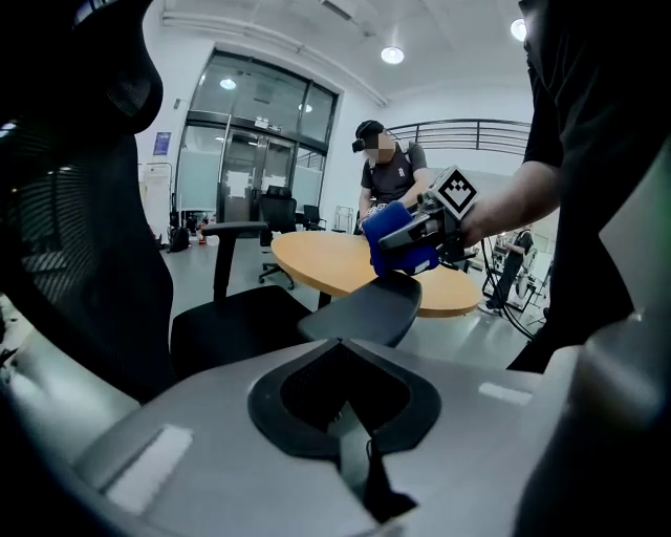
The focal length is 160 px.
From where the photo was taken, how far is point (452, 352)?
1.074 meters

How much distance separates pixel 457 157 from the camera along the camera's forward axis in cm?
242.3

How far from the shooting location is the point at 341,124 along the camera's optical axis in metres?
3.383

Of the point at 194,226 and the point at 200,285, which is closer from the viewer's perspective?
the point at 200,285

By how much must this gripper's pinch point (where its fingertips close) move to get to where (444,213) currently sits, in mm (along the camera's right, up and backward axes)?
(162, 134, -112)

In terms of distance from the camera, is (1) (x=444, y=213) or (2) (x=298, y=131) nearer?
(1) (x=444, y=213)

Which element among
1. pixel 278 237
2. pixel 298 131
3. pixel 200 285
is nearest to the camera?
pixel 278 237

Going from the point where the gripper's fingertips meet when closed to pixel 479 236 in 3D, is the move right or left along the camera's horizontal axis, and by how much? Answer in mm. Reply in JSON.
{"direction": "right", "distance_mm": 235}

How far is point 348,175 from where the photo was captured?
163.44 inches

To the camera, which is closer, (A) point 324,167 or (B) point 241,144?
(B) point 241,144

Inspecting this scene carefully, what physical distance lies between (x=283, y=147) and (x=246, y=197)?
1.462 meters

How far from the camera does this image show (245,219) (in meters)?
3.202

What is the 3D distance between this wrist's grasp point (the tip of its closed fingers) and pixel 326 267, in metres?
0.343

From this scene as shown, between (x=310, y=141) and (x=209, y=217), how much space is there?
301.7 centimetres

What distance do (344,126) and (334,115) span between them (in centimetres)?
46.7

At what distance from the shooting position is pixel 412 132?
10.071 feet

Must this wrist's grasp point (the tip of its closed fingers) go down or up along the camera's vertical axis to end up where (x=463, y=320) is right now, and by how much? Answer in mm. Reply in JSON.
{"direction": "down", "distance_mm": 629}

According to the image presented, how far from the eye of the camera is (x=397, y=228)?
27.2cm

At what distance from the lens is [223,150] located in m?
2.350

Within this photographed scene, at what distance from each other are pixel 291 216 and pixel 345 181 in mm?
2844

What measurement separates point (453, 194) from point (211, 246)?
11.202 ft

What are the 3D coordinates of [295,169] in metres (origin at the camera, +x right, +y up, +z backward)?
(-1.079, 2.333, -3.527)

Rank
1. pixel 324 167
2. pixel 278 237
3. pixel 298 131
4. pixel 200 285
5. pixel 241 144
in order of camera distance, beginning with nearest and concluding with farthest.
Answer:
pixel 278 237 → pixel 200 285 → pixel 241 144 → pixel 298 131 → pixel 324 167

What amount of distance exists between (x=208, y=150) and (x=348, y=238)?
3.605 meters

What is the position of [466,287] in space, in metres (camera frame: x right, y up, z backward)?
(0.460, -0.090, -0.477)

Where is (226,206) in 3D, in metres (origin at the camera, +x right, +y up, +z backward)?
(-2.369, 1.211, -2.847)

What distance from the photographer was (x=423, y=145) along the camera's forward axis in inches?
116.56
